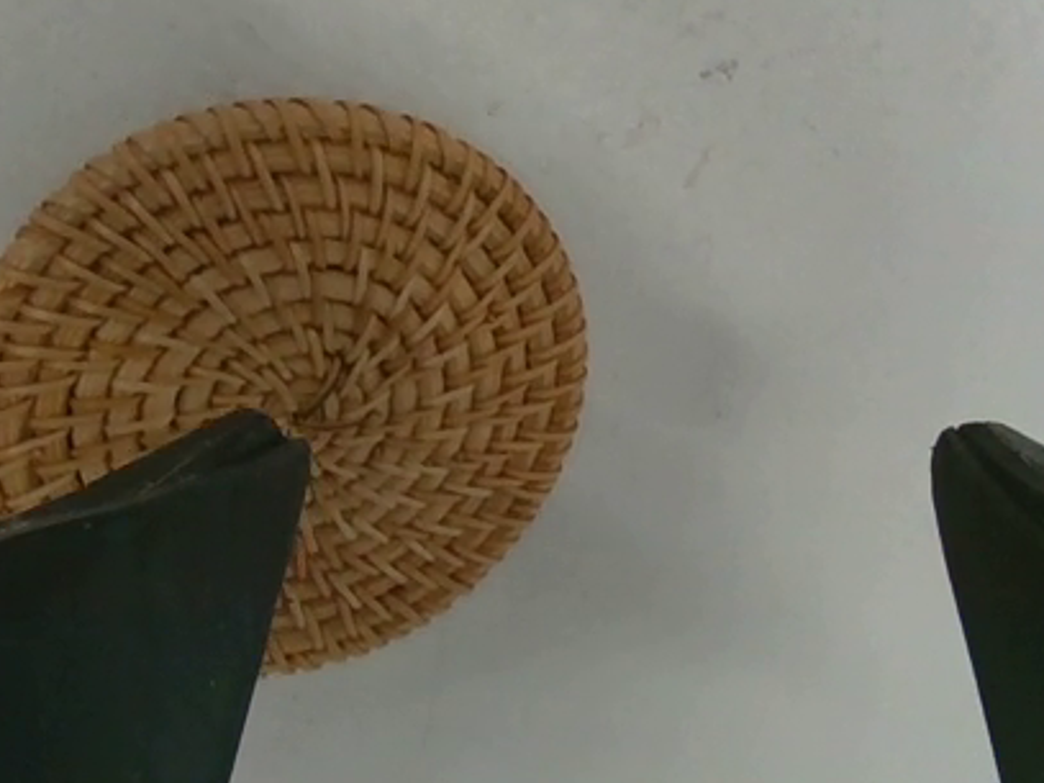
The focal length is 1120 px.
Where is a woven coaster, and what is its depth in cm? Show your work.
Pixel: (298, 265)
Edge pixels: (11, 244), (550, 489)
Apparent size = √((550 - 11)² + (489 - 244)²) = 592 px
Physical size ≈ 9.5 cm
Distance from the camera = focal length × physical size / apparent size = 1120 × 9.5 / 592 = 18.0 cm
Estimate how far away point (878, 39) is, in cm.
20.6
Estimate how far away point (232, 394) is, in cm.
16.8
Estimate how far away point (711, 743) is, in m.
0.253
